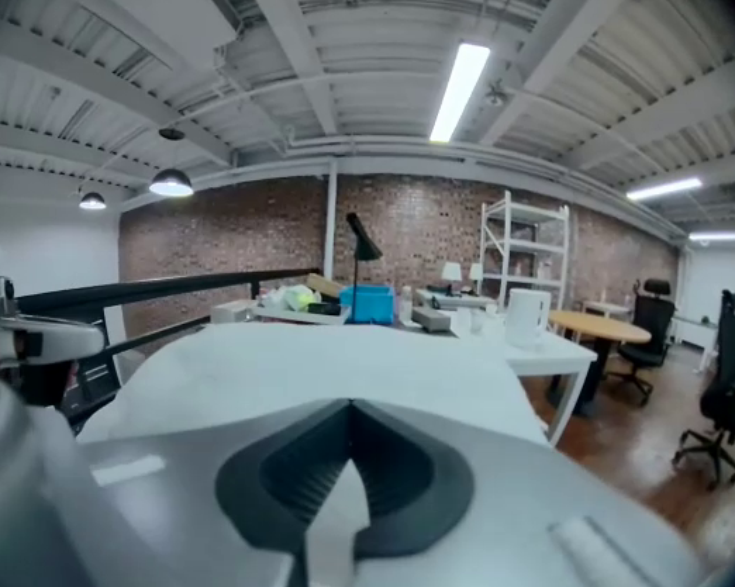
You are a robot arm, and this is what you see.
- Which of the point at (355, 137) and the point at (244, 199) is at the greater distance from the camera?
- The point at (244, 199) sits farther back.
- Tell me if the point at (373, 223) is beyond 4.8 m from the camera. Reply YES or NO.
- NO
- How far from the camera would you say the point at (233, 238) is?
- That's 3.10 m.
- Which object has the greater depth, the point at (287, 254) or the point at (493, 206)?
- That's the point at (287, 254).
